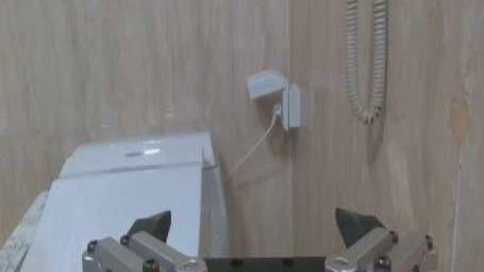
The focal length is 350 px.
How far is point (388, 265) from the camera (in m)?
0.134
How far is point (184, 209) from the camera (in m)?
0.741
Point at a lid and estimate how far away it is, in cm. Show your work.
Location: (164, 152)
Endpoints: (66, 160), (212, 148)
Size in pixels = √((212 − 66)² + (160 − 148)²) = 146 px
Physical size ≈ 38.8 cm
Depth = focal length × physical size ÷ size in pixels = 350 × 38.8 ÷ 146 = 93.0 cm
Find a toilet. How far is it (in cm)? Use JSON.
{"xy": [112, 184], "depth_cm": 78.3}
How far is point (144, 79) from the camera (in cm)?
108.8
